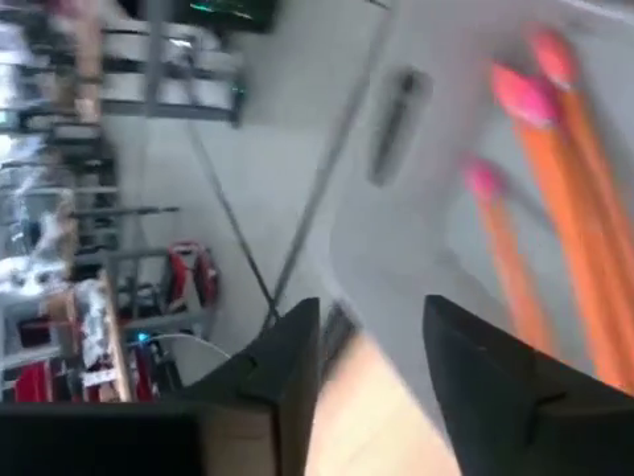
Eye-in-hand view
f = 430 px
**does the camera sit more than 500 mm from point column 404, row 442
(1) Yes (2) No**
(2) No

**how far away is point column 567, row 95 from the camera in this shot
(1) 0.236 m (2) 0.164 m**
(2) 0.164 m

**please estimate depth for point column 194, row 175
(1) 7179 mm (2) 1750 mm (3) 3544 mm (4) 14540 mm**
(3) 3544 mm

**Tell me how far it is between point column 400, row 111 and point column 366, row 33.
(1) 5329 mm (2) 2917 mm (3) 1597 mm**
(3) 1597 mm

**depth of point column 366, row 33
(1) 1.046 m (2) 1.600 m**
(2) 1.600 m

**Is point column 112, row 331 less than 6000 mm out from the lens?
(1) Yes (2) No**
(1) Yes

